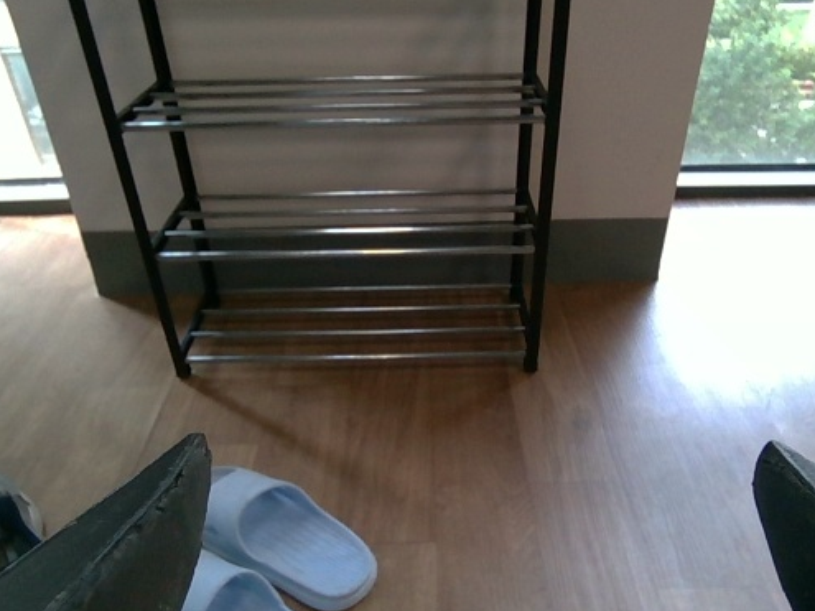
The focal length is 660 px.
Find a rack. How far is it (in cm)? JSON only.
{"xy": [358, 318], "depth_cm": 102.6}
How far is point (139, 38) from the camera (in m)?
0.852
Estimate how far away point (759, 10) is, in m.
1.244
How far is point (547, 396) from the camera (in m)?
0.869
